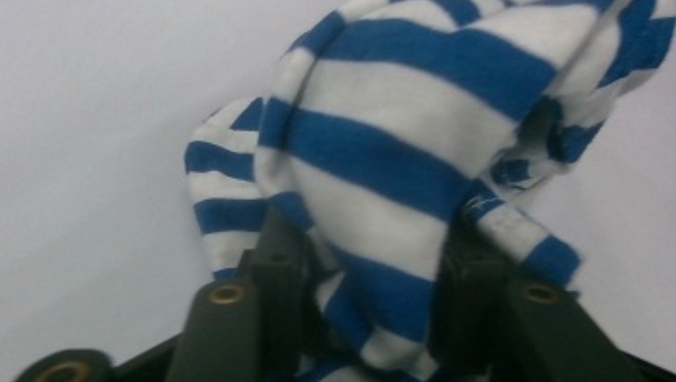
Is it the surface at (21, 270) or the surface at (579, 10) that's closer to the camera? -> The surface at (579, 10)
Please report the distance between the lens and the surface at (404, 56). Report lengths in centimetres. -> Roughly 6.8 cm
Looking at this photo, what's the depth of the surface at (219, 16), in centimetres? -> Roughly 17.2 cm
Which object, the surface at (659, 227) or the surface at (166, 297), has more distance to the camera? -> The surface at (659, 227)
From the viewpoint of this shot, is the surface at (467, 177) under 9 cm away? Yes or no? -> Yes
